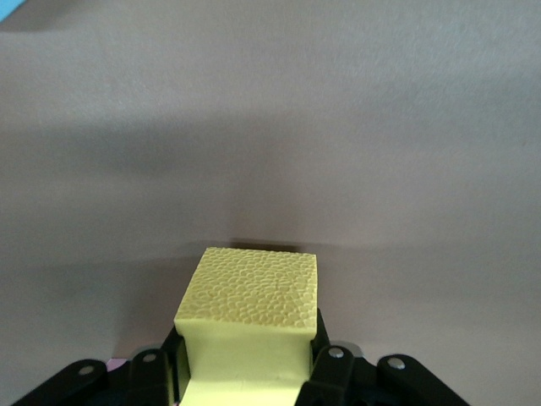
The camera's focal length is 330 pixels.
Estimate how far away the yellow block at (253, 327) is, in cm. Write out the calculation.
Real size ≈ 5.5 cm
Edge pixels: (176, 326), (315, 328)
Apparent size = √((315 - 176)² + (328 - 326)²) = 139 px
Depth = focal length · real size / apparent size = 330 · 5.5 / 139 = 13.1 cm
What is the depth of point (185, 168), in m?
0.185
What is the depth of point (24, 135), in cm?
18.8
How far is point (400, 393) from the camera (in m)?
0.095
